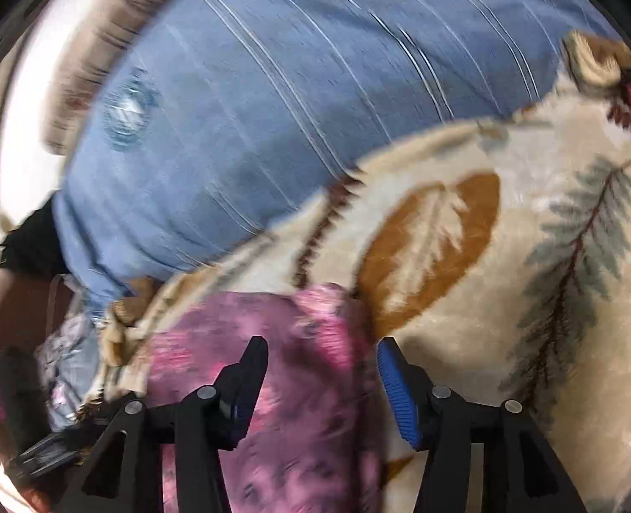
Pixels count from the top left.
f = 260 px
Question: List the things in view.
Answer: Black gripper fingers, purple and pink cloth, cream leaf-patterned blanket, blue striped fabric

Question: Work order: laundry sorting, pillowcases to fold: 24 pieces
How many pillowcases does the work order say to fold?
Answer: The work order says to fold 24 pieces.

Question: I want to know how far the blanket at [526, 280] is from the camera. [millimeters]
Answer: roughly 107 mm

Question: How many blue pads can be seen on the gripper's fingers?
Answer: One

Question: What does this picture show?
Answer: A black two-fingered gripper reaches toward a bunched purple and pink cloth lying on a leaf-patterned cream blanket, with a blue striped fabric behind it.

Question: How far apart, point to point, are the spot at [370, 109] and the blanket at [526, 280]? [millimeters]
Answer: roughly 234 mm

